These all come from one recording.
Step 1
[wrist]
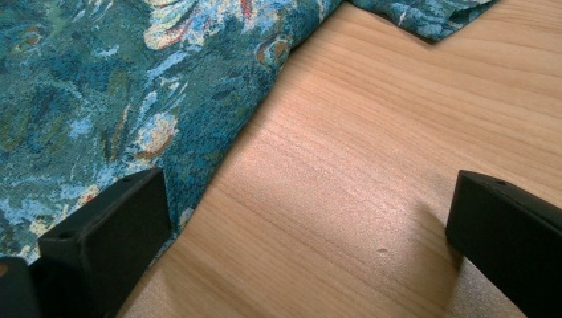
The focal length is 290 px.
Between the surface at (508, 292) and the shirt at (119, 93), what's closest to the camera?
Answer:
surface at (508, 292)
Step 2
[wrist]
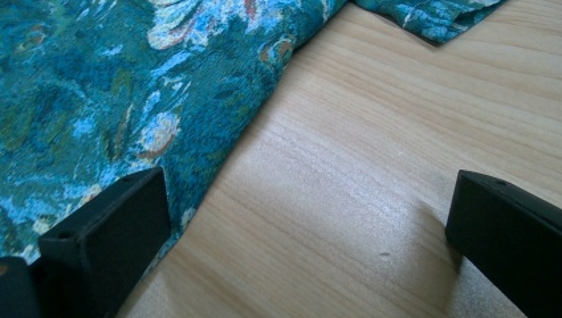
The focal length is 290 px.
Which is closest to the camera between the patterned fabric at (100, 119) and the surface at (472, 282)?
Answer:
surface at (472, 282)
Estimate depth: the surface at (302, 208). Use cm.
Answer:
10
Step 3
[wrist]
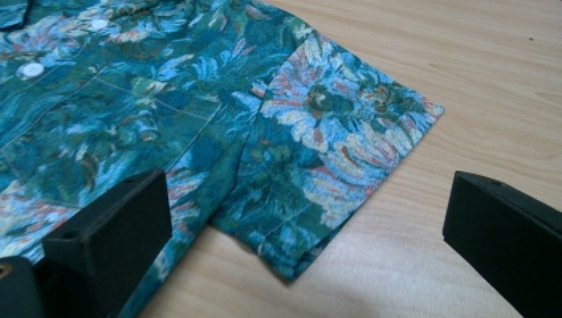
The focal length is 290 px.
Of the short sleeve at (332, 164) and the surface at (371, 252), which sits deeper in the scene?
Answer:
short sleeve at (332, 164)
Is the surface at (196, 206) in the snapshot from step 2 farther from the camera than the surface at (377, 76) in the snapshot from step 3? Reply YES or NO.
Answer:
NO
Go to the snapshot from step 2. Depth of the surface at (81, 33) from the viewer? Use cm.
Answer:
13
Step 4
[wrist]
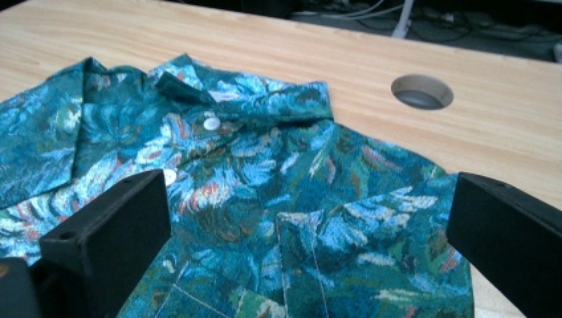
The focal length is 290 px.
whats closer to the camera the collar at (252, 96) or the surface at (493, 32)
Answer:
collar at (252, 96)
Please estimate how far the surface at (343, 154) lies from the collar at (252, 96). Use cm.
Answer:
9
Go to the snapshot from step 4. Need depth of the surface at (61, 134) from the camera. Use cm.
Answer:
21
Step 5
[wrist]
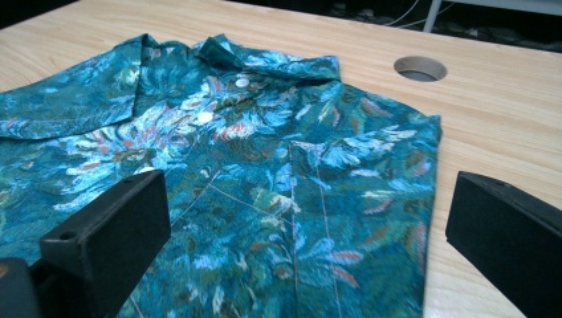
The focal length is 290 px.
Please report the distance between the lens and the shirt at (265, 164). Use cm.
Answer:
21
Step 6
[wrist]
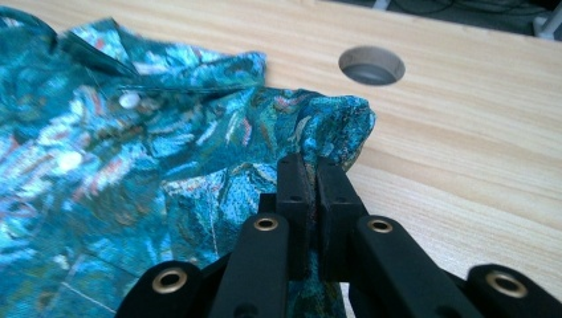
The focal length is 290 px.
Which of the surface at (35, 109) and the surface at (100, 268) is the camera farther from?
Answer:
surface at (35, 109)
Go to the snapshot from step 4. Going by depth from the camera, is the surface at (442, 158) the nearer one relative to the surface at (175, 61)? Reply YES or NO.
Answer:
YES
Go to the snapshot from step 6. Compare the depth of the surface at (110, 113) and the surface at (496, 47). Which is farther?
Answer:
surface at (496, 47)
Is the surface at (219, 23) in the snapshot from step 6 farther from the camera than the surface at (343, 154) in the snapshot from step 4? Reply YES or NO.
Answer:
YES
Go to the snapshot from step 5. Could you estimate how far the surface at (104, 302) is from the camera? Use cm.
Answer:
6
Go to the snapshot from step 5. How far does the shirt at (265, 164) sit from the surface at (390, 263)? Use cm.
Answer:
10
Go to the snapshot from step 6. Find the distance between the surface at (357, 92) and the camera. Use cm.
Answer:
20
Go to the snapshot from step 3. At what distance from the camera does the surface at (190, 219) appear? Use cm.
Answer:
13
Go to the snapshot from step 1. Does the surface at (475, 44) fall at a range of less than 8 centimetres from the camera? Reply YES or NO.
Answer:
NO
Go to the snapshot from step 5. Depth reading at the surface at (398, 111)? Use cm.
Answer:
22
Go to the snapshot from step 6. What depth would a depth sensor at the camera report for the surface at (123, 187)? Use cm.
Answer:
16
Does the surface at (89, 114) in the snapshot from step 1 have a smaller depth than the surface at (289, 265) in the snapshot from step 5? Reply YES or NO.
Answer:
YES
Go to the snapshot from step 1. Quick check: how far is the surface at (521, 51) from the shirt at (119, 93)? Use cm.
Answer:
18
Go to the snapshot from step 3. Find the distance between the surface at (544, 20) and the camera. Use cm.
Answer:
27
